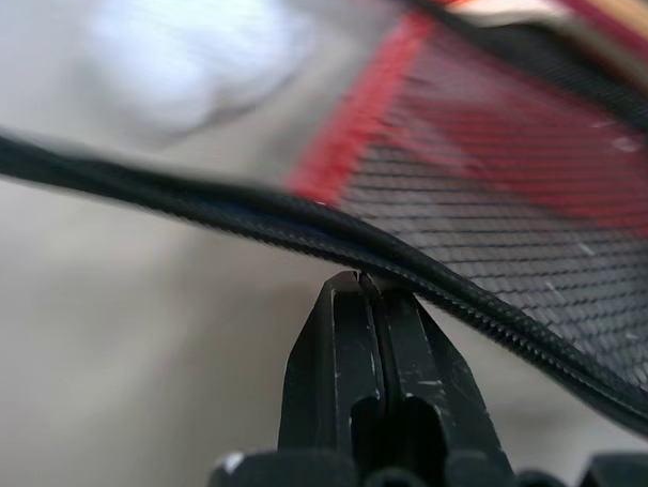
<question>depth from camera for point (375, 331)</question>
<answer>70 millimetres</answer>
<question>Point (287, 413) is how far from the camera?</question>
<answer>61 millimetres</answer>
<question>Let me check the distance from point (287, 413) to point (645, 431).</question>
<answer>77 millimetres</answer>
<question>Distance from camera to point (295, 80): does it exceed 240 millimetres?</question>
<answer>No</answer>
<question>So how far away from us is point (426, 287) in this picture?</question>
<answer>74 millimetres</answer>
